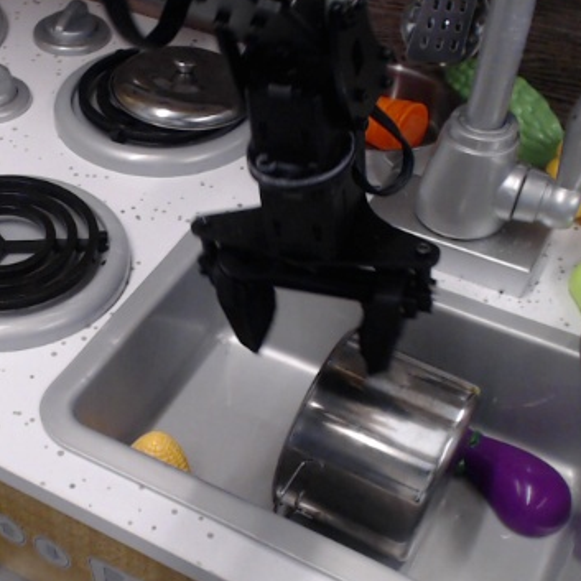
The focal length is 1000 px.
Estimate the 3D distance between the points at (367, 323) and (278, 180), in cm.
8.1
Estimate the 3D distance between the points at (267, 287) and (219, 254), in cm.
3.8
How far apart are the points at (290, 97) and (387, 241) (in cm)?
8.4
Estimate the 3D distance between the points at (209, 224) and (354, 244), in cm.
6.2
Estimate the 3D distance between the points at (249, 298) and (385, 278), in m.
0.06
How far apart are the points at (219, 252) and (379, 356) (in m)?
0.08
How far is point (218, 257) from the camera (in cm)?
43.1
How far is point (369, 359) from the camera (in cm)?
43.2
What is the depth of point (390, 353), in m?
0.42
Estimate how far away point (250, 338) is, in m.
0.46
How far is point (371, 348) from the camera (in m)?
0.42
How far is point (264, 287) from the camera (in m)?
0.45
